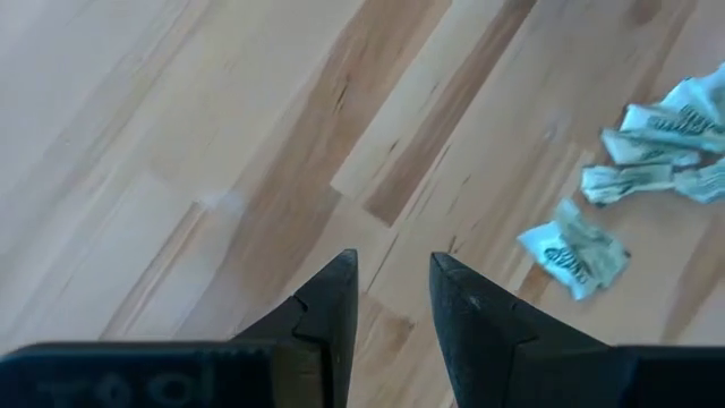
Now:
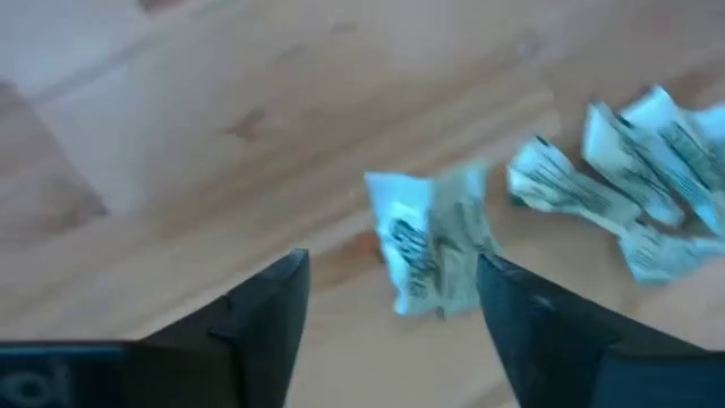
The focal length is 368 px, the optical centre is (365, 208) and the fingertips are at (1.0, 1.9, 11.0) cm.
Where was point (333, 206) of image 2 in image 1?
[510, 262]
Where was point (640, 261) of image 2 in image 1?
[698, 191]
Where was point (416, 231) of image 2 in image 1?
[560, 249]
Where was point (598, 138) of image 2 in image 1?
[617, 147]
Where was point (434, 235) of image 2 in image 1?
[570, 246]
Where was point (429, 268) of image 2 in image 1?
[580, 264]
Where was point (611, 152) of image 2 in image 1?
[628, 151]
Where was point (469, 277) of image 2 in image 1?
[603, 258]
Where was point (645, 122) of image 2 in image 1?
[635, 125]
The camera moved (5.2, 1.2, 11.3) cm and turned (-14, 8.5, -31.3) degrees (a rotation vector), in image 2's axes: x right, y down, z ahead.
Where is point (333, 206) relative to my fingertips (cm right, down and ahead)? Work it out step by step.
Same point in image 1: (510, 262)
Lens distortion: small
Corrected for the turn = (510, 262) rotated by (14, -8.5, 31.3) degrees = (427, 224)
Parallax in x = 427 - 333 = 94 px
Pixels from centre = 427 - 365 = 62 px
Depth = (focal length * move right - pixels from centre * move ahead) / parallax = (368 * 5.2 - 62 * 11.3) / 94 = (1913.6 - 700.6) / 94 = 1213 / 94 = 12.9 cm
Right of the camera = (x - centre x) * depth / focal length = (333 - 365) * 12.9 / 368 = -1.1 cm
Down from the camera = (y - centre y) * depth / focal length = (206 - 208) * 12.9 / 368 = -0.1 cm
Offset = (right, down, depth) - fingertips = (-1.1, -0.1, 12.9) - (1.0, 1.9, 11.0) = (-2.1, -2.0, 1.9) cm
Between the fingers? no
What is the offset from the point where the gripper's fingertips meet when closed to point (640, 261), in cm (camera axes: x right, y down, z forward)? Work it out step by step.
Same point in image 1: (698, 191)
Lens distortion: small
Corrected for the turn = (698, 191) rotated by (14, -8.5, 31.3) degrees = (596, 254)
Parallax in x = 596 - 640 = -44 px
Pixels from centre = 596 - 365 = 231 px
Depth = (focal length * move right - pixels from centre * move ahead) / parallax = (368 * 5.2 - 231 * 11.3) / (-44) = (1913.6 - 2610.3) / (-44) = -696.7 / (-44) = 15.8 cm
Right of the camera: about 12.0 cm
Down from the camera: about 2.3 cm
Offset = (right, down, depth) - fingertips = (12.0, 2.3, 15.8) - (1.0, 1.9, 11.0) = (11.0, 0.4, 4.8) cm
Between the fingers? no
